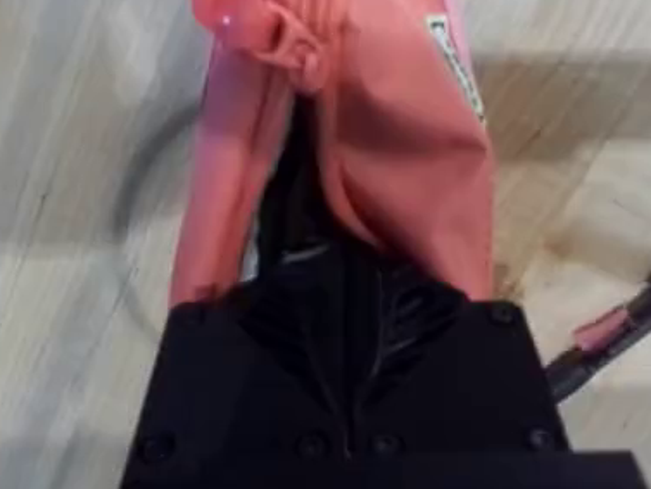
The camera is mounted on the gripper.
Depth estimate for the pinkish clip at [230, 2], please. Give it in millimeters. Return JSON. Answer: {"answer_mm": 168}
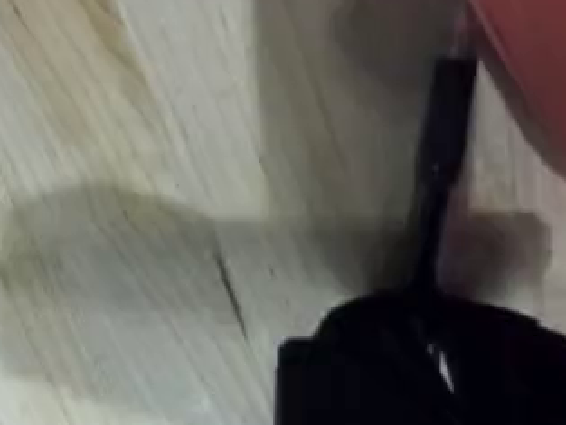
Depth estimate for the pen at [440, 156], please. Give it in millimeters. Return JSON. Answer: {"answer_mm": 188}
